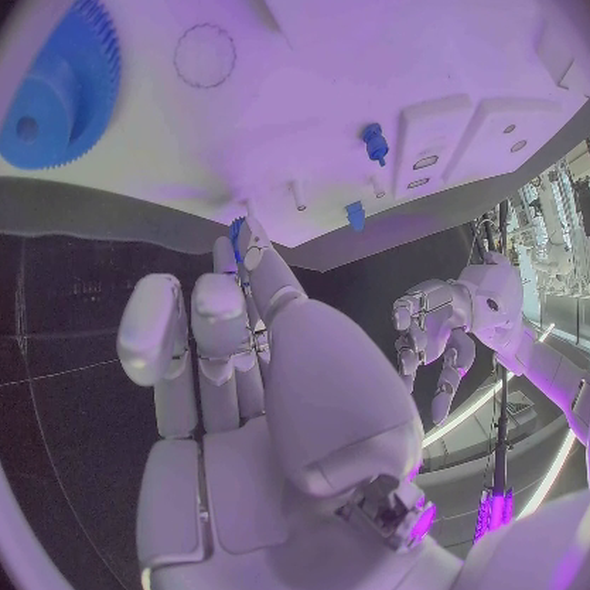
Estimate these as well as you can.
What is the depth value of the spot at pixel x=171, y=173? approximately 92 mm
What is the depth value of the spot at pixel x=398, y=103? approximately 81 mm
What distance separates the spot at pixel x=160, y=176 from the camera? approximately 89 mm
